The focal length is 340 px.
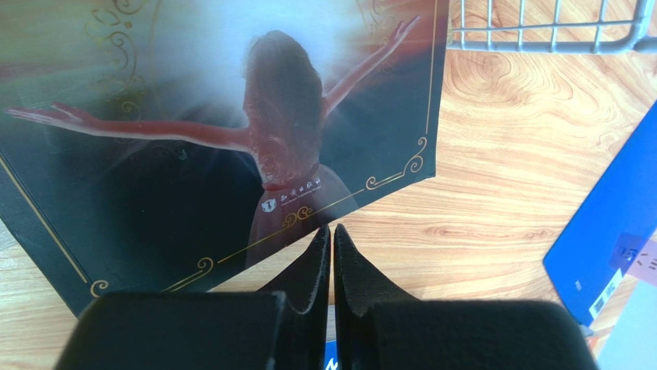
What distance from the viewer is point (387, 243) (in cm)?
19.3

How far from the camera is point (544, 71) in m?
0.216

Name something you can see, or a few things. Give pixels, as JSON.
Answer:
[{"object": "dark book", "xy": [230, 130]}]

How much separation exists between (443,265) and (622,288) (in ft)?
1.715

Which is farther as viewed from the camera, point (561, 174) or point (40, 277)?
point (561, 174)

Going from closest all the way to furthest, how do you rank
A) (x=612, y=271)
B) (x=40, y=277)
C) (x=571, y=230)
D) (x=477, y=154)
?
(x=40, y=277)
(x=477, y=154)
(x=571, y=230)
(x=612, y=271)

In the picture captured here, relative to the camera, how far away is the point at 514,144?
226 mm

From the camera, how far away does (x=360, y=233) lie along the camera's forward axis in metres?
0.178

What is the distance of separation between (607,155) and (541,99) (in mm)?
157

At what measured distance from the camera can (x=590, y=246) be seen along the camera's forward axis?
0.370m

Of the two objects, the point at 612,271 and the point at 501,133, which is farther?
the point at 612,271

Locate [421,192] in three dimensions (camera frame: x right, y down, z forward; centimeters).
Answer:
(5.3, 0.4, 19.2)

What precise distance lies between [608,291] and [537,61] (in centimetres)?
40.3

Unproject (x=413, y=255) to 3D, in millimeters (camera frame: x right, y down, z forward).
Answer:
(52, 44, 209)

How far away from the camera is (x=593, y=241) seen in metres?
0.367

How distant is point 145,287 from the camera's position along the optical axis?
11.0 cm

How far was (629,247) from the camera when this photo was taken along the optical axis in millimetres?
435

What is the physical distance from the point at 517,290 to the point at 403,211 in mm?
202
